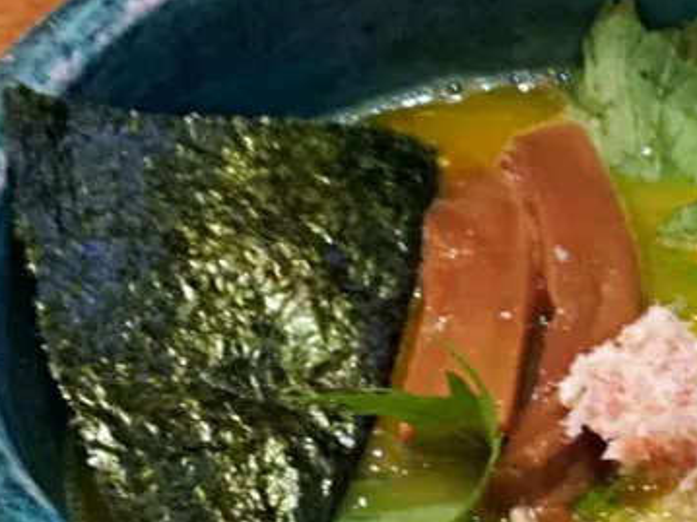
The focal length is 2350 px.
**If I'm looking through this camera, how far away is the shredded crab meat near (x=661, y=406) (centimetres)? Just the number.**
37.5

**If I'm looking through this camera, how far away is the brown meat slice near (x=573, y=303) (centimetres)? Just the number.**
40.3

**If I'm looking through this camera, how far away is the surface at (x=439, y=233) (centimetres)? Just the number.**
42.0

**If I'm looking through this camera, how far away is the surface at (x=670, y=396) (centimetres)? Just the number.**
37.5

**If I'm looking through this camera, how far away is the surface at (x=183, y=288) (centimetres)? Just the number.**
39.4

**If I'm looking through this camera, how far away is the surface at (x=173, y=491) (centimetres)? Just the number.**
36.8

